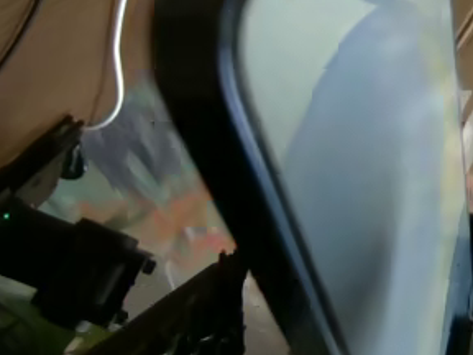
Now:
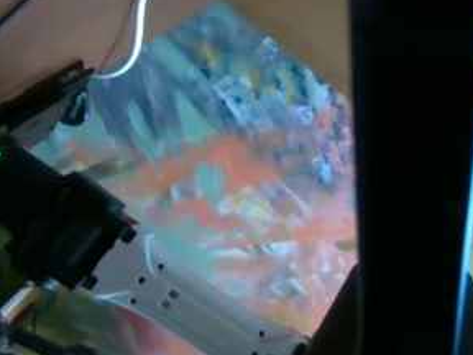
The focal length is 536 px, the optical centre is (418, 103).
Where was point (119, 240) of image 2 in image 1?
[140, 273]
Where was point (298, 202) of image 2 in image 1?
hidden
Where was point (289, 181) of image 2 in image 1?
hidden
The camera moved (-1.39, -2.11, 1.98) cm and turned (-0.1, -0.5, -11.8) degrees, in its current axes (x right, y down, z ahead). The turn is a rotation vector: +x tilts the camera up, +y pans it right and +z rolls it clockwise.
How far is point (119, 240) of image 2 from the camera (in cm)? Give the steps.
Same point in image 1: (140, 273)
Lens distortion: small
Without the rotation = (140, 273) rotated by (0.1, 0.5, 11.8) degrees = (117, 212)
Shift in y = 212 - 240 = -28 px
Pixels from centre = 212 - 103 = 109 px
Depth = (focal length * move down - pixels from centre * move ahead) / shift = (536 * (-2.11) - 109 * 1.98) / (-28) = (-1130.96 - 215.82) / (-28) = -1346.78 / (-28) = 48.1 cm
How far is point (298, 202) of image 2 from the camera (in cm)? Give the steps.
Same point in image 1: hidden, so can't triangulate
Depth by eye ~ 119.1 cm
